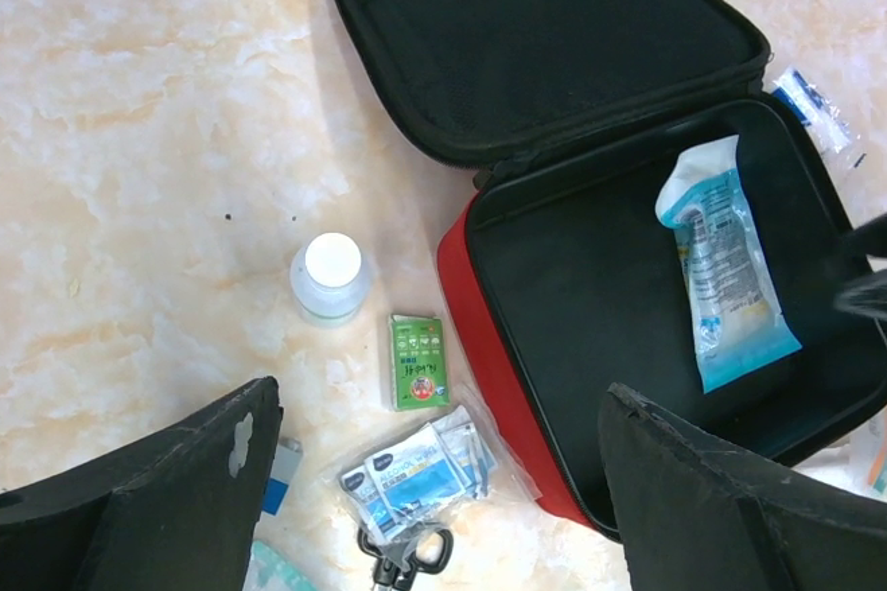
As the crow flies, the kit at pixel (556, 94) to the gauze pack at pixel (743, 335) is 0.229 meters.
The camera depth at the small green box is 0.384 meters.
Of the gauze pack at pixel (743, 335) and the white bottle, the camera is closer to the white bottle.
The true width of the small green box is 0.035 meters.
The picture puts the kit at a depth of 0.352 meters.
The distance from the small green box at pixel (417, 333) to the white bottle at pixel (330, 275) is 0.102 meters.
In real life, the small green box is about 0.059 meters long.
